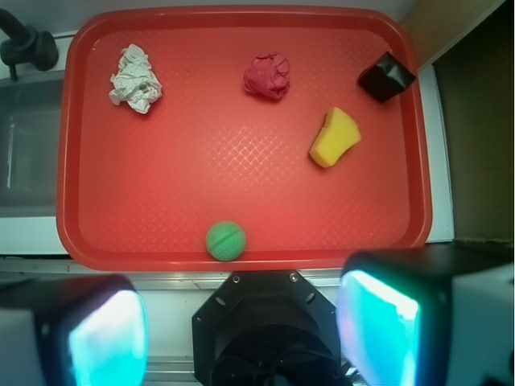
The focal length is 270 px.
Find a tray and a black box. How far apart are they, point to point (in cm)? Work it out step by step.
Tray: pixel (76, 162), depth ≈ 28.9 cm
Black box: pixel (385, 78), depth ≈ 26.5 cm
Offset in the image plane ≈ 34.4 cm
Depth offset = 28.9 - 26.5 = 2.4 cm
Straight-line distance = √(offset in the image plane² + depth offset²) = √(34.4² + 2.4²) = 34.5 cm
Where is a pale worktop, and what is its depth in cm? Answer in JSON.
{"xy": [176, 293], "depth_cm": 28.2}
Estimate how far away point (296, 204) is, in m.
0.29
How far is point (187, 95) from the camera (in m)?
0.30
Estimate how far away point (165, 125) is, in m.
0.30
